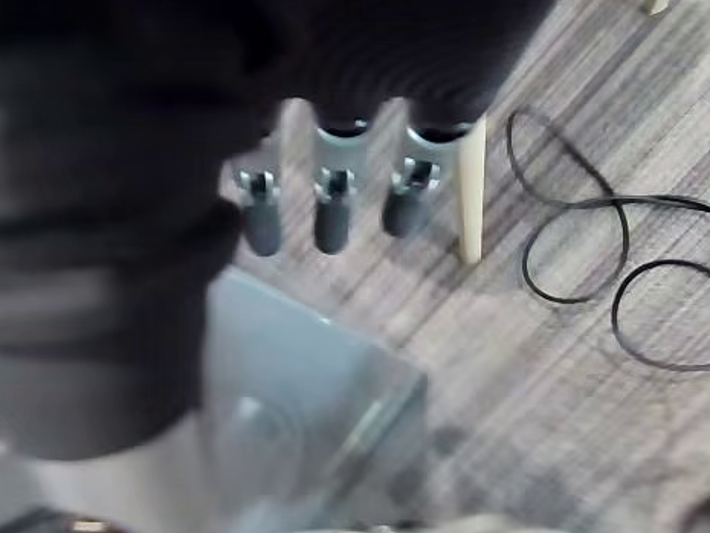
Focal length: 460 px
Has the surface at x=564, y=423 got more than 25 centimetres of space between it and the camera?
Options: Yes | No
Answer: Yes
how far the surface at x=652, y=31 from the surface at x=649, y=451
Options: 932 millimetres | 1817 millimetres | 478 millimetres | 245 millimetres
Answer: 478 millimetres
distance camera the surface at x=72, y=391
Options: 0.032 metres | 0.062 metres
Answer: 0.062 metres
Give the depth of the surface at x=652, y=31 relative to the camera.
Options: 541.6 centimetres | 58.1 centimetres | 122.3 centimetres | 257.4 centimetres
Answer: 58.1 centimetres
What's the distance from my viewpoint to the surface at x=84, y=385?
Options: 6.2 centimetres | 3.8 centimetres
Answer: 6.2 centimetres
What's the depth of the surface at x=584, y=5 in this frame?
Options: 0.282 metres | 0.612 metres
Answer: 0.612 metres
